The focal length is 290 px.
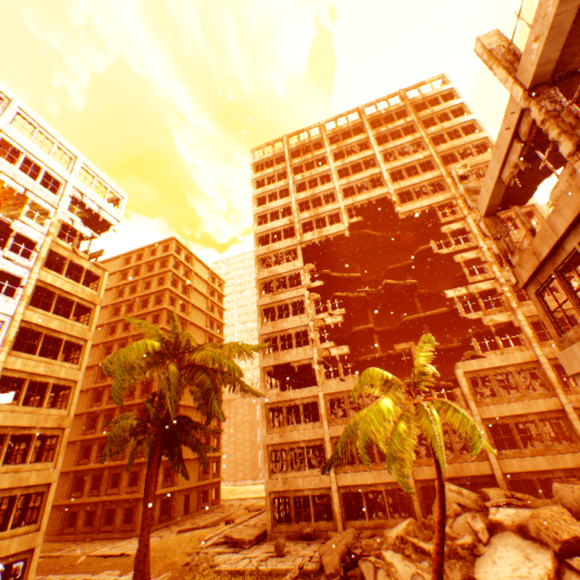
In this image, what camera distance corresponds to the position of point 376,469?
19.5 metres

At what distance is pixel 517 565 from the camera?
36.2ft

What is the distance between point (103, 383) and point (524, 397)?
142 feet

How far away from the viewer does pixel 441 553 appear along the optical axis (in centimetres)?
829

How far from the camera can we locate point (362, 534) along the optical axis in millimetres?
17922

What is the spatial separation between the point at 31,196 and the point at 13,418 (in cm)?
1476

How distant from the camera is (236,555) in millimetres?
17203

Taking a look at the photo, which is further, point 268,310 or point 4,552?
point 268,310

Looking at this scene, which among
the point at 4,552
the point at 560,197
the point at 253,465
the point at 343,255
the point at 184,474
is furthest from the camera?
the point at 253,465

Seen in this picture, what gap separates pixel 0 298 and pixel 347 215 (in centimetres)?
2759

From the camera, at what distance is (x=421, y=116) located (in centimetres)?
3206

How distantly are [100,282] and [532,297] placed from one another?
2804 centimetres

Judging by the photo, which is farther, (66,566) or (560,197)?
(66,566)

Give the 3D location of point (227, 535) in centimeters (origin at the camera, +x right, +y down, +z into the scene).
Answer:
(-438, 1705, 2017)

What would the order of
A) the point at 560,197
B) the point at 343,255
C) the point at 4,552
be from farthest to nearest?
the point at 343,255 → the point at 4,552 → the point at 560,197

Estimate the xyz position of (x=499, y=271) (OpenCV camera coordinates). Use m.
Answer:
(16.22, -1.44, 22.42)

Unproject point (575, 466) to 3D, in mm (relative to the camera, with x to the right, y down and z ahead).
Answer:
(16140, 9981, 16422)

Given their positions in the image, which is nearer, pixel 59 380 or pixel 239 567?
pixel 239 567

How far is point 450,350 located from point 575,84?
23.6 metres

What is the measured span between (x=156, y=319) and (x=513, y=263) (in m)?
42.4

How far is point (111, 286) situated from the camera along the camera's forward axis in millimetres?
44875

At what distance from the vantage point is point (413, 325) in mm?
29750

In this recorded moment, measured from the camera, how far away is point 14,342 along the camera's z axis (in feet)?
57.4
